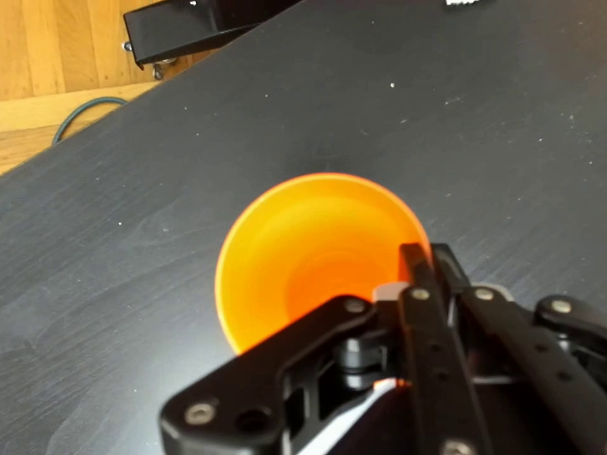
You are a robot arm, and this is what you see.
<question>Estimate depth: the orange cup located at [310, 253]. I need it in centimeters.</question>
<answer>20.9 cm</answer>
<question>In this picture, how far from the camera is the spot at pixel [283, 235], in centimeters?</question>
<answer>19.9 cm</answer>
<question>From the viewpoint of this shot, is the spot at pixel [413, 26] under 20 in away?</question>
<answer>yes</answer>
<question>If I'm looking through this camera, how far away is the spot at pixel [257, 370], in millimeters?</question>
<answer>97 mm</answer>
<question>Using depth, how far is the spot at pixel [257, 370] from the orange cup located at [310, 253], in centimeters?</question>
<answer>11.4 cm</answer>
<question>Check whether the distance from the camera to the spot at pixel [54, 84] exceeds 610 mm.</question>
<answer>yes</answer>
